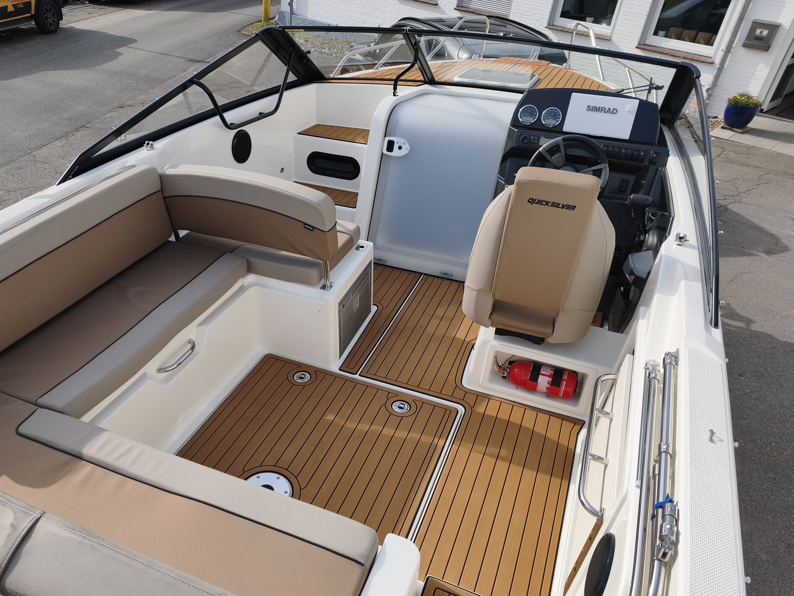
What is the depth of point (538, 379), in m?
2.475
